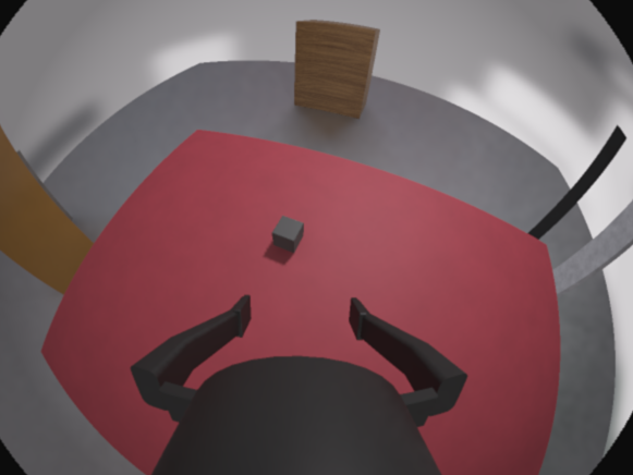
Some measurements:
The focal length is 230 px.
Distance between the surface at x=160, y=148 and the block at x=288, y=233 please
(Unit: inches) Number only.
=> 97.6
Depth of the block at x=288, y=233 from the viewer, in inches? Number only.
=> 11.7
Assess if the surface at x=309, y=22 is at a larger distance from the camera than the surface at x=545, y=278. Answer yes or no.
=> Yes
